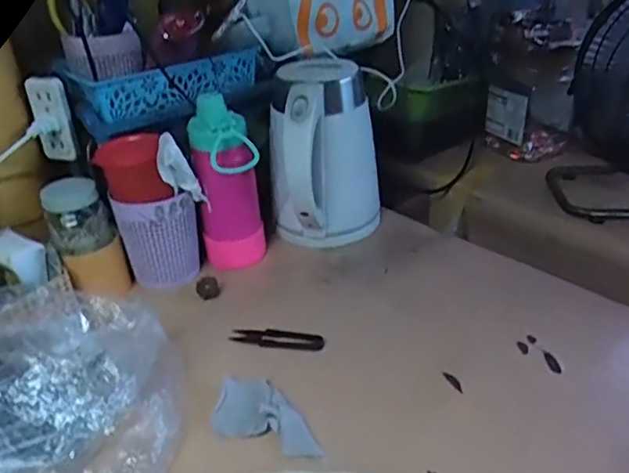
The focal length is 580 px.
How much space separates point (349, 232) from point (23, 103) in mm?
423

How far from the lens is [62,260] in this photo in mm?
650

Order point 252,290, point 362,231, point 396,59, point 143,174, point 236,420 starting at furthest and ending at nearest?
point 396,59 > point 362,231 > point 252,290 > point 143,174 > point 236,420

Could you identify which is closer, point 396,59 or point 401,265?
point 401,265

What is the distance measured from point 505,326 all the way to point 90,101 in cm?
53.7

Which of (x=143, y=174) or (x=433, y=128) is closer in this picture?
(x=143, y=174)

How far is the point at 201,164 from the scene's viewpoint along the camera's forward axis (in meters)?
0.659

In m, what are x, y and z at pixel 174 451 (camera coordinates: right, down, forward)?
(-0.117, 0.179, 0.485)

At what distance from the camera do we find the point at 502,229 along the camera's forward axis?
34.13 inches

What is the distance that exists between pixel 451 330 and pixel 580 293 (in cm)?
16.2

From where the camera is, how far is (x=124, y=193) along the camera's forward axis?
646mm

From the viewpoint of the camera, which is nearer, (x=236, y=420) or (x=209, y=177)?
(x=236, y=420)

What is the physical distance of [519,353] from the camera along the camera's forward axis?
0.583 meters

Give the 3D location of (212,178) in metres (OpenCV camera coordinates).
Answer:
(-0.117, -0.067, 0.670)

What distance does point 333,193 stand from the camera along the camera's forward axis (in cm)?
73.9

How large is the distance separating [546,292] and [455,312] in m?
0.107

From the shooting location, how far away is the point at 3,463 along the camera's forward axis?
468mm

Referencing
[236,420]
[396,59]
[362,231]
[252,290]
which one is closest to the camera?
[236,420]

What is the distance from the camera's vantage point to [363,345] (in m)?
0.607

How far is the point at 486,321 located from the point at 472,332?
0.020 m

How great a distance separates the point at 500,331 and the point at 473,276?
0.276 feet

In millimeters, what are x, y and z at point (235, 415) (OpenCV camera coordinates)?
(-70, 160, 522)

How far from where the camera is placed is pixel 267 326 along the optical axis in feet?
2.061
